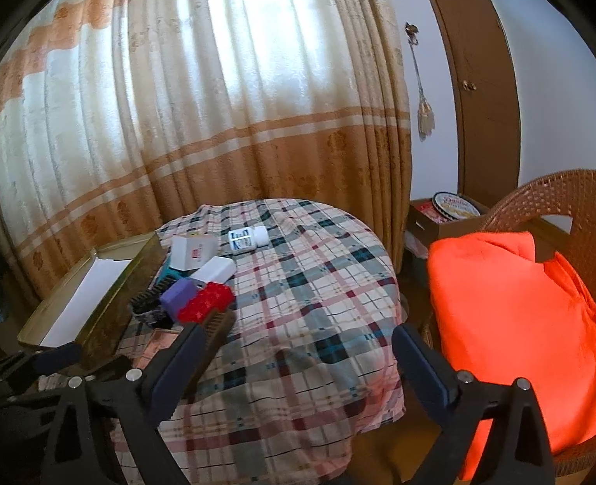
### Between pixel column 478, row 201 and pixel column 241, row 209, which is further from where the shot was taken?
pixel column 478, row 201

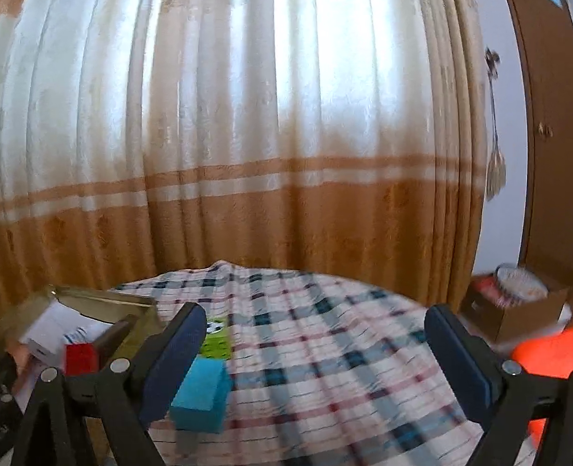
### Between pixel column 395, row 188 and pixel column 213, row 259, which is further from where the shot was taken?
pixel column 395, row 188

